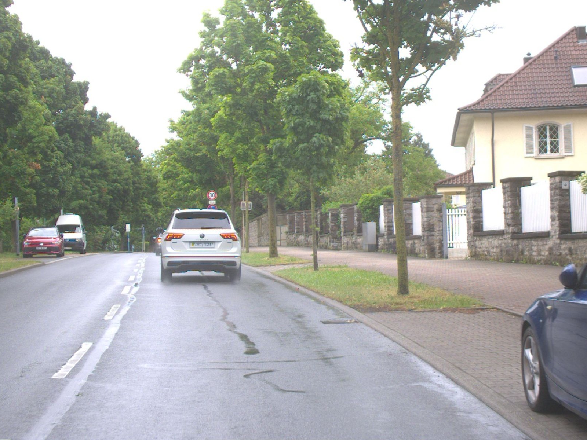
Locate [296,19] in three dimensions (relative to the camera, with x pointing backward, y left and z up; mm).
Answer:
(-40631, -107, 6458)

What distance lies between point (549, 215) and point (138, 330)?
14859 millimetres

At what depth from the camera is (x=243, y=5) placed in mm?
39539

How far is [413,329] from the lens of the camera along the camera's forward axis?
15.5m

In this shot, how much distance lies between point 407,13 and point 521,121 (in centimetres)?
4040

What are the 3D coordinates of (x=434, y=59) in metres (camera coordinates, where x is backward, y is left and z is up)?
(-20.06, -2.25, 2.55)

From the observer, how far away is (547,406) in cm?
875

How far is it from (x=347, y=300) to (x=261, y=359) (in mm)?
8191

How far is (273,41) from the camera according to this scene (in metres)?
40.1

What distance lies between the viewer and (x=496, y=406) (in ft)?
31.1

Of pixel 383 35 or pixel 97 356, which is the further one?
pixel 383 35

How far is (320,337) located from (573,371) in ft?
22.8

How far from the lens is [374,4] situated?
19651 mm

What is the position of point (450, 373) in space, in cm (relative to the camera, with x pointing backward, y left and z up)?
(-1153, -144, -140)

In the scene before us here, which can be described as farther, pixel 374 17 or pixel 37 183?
pixel 37 183

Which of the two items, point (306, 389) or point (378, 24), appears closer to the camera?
point (306, 389)

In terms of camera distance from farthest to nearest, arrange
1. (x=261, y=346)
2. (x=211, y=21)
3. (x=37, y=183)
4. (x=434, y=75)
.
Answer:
(x=37, y=183), (x=211, y=21), (x=434, y=75), (x=261, y=346)

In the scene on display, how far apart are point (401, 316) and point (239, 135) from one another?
1386 inches

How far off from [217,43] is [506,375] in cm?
2970

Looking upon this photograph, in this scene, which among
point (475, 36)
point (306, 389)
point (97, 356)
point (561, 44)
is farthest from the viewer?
point (561, 44)

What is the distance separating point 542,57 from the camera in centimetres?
7211

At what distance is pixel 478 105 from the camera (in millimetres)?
59215

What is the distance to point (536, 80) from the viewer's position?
60.4 metres
